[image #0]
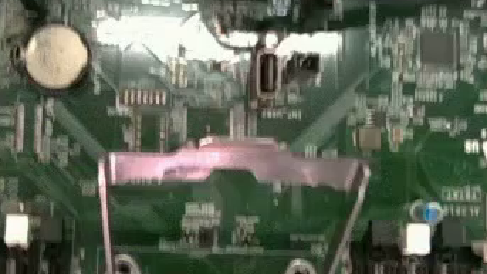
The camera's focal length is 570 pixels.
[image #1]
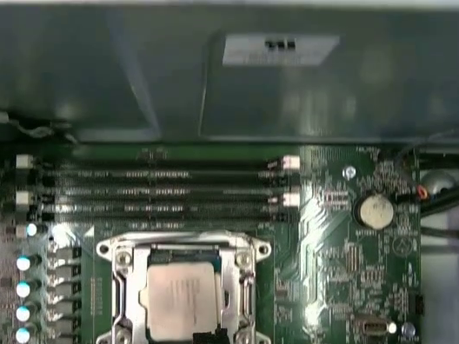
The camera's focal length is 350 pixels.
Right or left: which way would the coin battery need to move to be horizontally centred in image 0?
Right

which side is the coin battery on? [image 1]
Right

